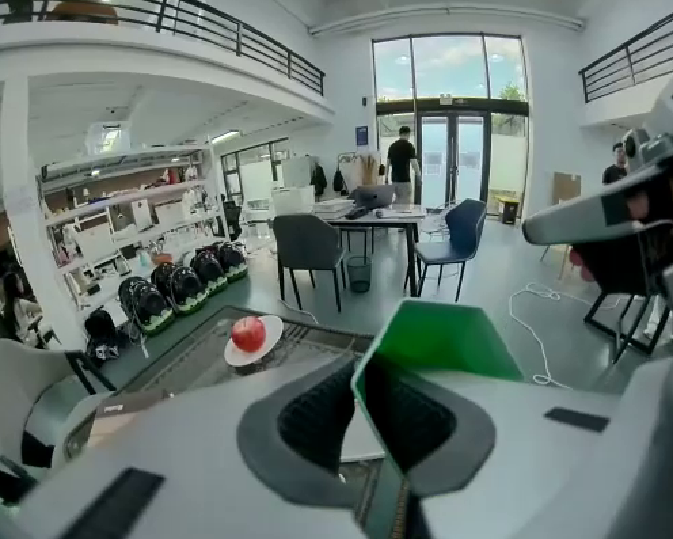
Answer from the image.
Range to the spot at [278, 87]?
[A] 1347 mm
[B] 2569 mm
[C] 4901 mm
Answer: [B]
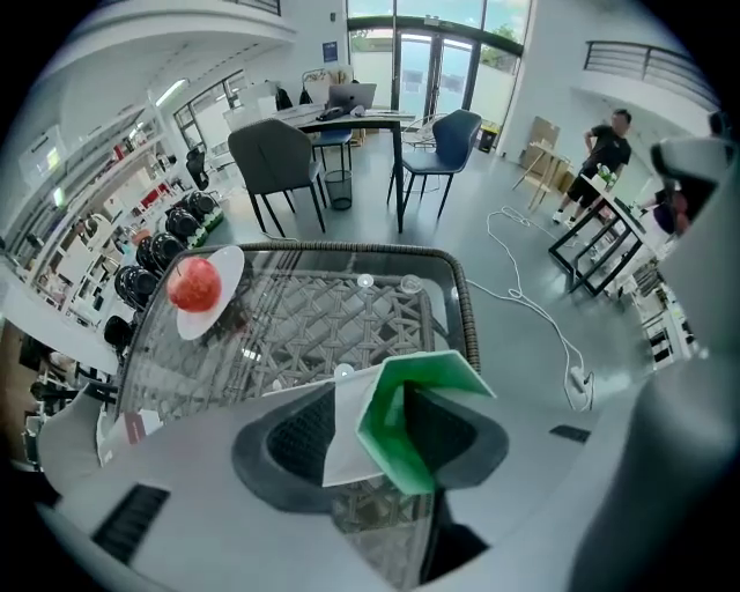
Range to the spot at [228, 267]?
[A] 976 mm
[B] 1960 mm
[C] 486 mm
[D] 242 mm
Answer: [D]
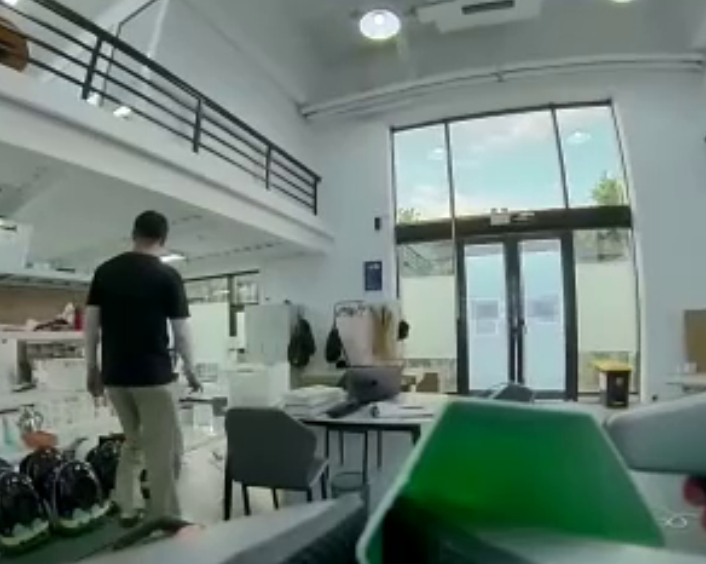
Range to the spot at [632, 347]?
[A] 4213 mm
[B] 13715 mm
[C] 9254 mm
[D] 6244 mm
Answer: [A]
